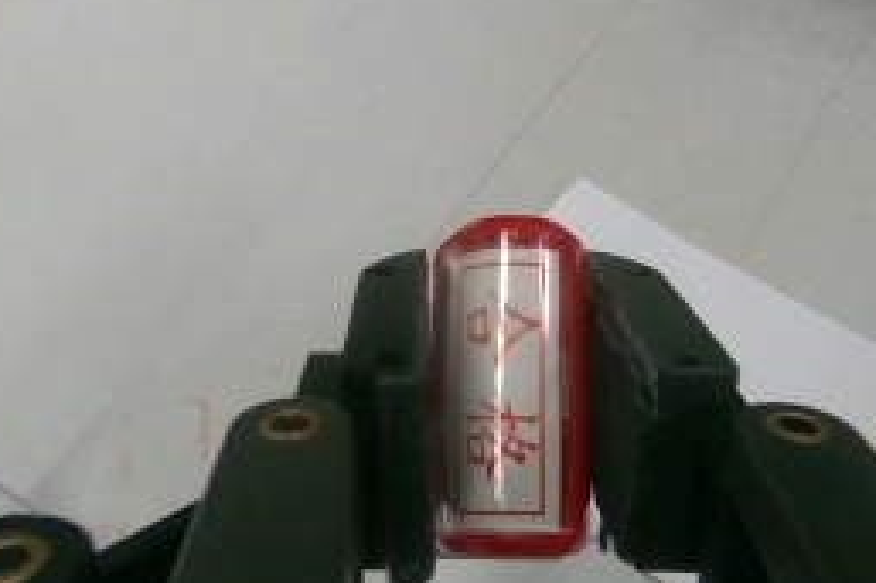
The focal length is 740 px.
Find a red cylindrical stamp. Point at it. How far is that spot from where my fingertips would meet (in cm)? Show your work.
Where the fingertips would meet: pixel (486, 353), depth: about 10.8 cm
Red cylindrical stamp: pixel (509, 376), depth: about 10.2 cm
Ahead = object depth - fingertip depth = 10.2 - 10.8 = -0.6 cm
Right of the fingertips: about 0.3 cm
Down from the fingertips: about 0.3 cm
Straight-line distance = sqrt(ahead^2 + right^2 + down^2) = sqrt((-0.6)^2 + 0.3^2 + 0.3^2) = 0.7 cm
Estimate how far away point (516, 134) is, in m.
0.27
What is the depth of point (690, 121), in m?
0.28
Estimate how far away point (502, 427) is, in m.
0.10
